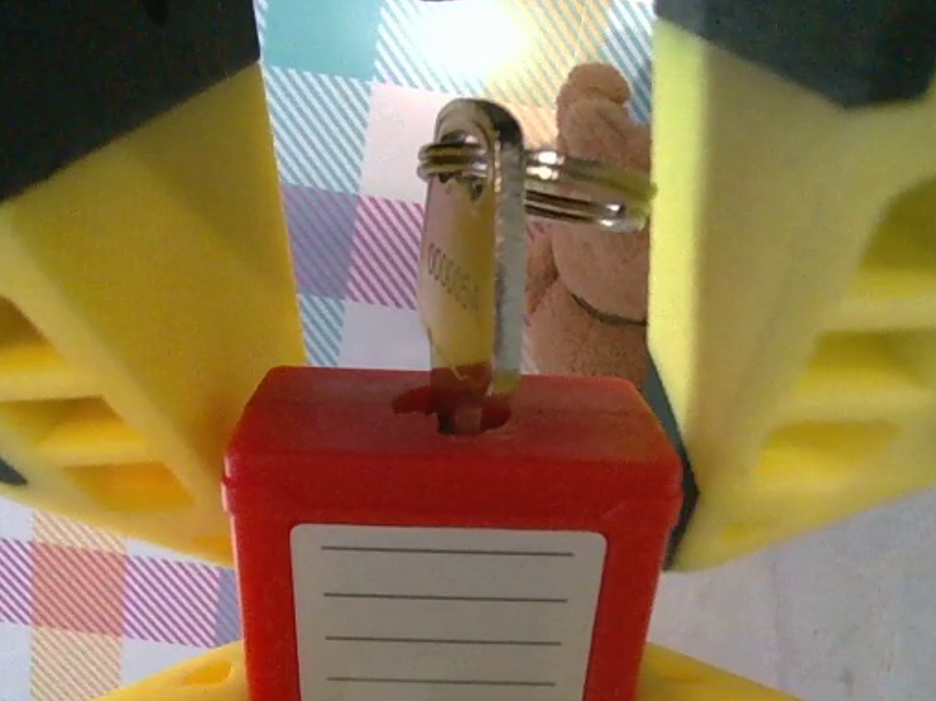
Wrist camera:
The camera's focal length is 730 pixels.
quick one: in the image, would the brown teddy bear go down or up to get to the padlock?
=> down
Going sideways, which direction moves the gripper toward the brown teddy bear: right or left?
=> right
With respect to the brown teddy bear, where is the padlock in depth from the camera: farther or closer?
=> closer
